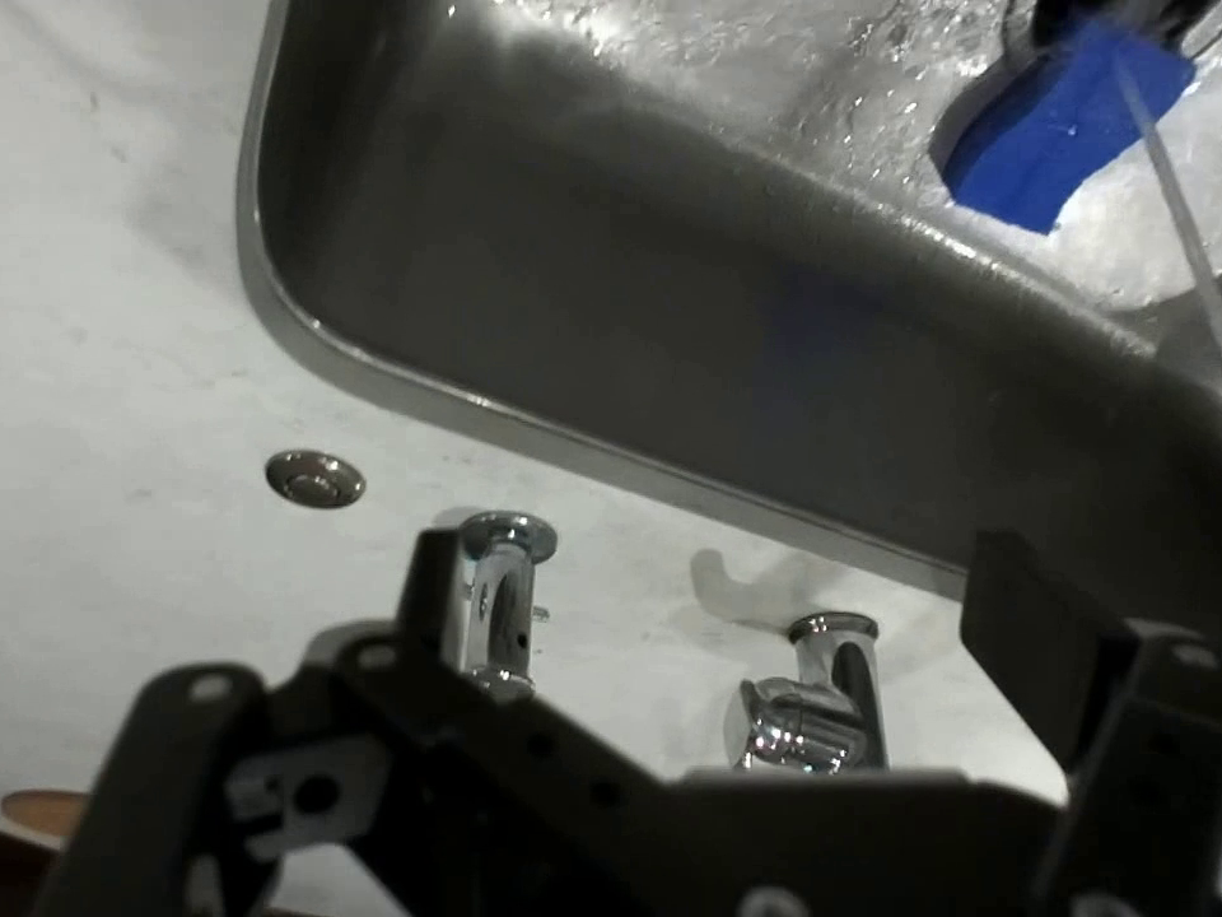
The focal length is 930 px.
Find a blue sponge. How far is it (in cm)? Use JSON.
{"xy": [1057, 125], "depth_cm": 51.4}
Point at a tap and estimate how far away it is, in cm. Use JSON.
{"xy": [808, 724], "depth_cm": 47.6}
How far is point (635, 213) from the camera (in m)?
0.52
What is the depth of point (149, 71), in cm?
27.2
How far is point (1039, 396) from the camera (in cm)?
62.1
